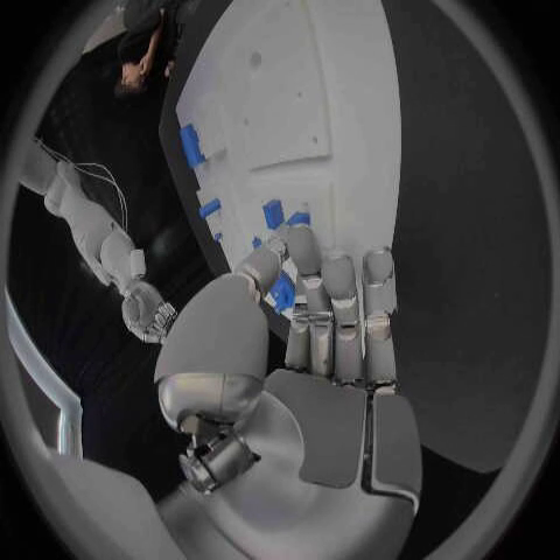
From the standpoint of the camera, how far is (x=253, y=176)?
17.8 cm

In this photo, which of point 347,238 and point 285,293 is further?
point 285,293

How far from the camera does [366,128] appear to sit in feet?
0.252

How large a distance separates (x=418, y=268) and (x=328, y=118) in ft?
0.383

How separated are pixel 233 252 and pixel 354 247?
0.292 m

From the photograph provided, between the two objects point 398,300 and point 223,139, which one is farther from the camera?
point 223,139

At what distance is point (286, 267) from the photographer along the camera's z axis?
22.2 centimetres

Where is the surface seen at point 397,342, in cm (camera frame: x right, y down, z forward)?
(13.5, 5.8, 15.0)

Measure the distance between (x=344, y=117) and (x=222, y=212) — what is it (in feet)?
0.823

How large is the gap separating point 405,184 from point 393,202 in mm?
14

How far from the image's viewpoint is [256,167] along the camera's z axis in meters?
0.158

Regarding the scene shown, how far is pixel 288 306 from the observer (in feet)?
0.827

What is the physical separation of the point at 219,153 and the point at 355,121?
20.6 cm

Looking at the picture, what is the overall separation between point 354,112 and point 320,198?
62 millimetres

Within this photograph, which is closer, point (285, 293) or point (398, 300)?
point (398, 300)

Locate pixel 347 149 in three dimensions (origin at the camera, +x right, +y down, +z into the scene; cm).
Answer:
(4.7, -7.6, 9.4)

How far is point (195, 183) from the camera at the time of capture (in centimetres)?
37.5

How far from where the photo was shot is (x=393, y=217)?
0.096 m

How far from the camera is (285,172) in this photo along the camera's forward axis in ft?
0.468

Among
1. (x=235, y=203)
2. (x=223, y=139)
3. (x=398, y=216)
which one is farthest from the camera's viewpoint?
(x=235, y=203)

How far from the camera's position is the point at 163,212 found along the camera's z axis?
0.669 m

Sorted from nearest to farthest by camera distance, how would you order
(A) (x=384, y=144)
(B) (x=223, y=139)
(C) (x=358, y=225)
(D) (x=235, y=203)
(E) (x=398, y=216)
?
(A) (x=384, y=144) < (E) (x=398, y=216) < (C) (x=358, y=225) < (B) (x=223, y=139) < (D) (x=235, y=203)

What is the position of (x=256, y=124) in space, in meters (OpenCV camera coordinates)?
(-0.025, -0.122, 0.124)
